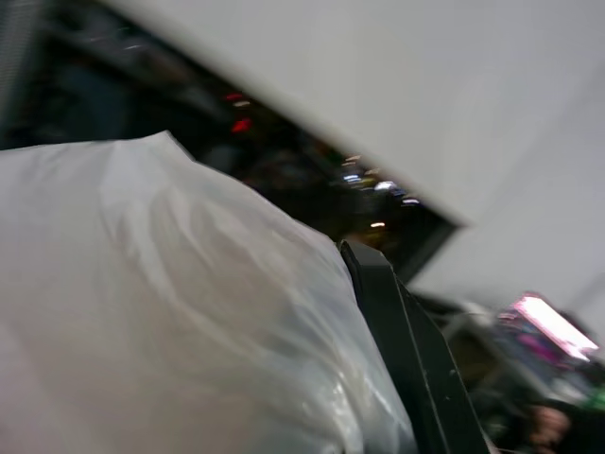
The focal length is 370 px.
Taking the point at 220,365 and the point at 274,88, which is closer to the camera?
the point at 220,365

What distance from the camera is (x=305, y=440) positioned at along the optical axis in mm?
76

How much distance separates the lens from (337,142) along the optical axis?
3.159 ft

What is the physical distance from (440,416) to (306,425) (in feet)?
0.09

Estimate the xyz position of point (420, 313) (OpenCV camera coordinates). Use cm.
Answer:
(2.4, 1.8, 7.9)

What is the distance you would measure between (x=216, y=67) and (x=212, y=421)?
801mm

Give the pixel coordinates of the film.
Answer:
(169, 304)

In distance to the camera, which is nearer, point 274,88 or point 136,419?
point 136,419

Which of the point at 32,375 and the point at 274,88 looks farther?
the point at 274,88

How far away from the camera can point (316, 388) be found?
82 millimetres

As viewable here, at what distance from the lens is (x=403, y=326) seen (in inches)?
3.10

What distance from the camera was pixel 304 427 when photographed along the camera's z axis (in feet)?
0.25

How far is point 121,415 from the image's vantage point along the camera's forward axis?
10.2cm

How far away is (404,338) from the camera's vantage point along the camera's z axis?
7.9 centimetres

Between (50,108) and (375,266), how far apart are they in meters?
0.94

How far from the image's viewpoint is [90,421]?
4.12 inches

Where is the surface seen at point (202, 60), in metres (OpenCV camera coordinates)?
(-0.219, -0.347, 0.763)

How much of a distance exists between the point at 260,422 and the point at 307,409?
0.01m
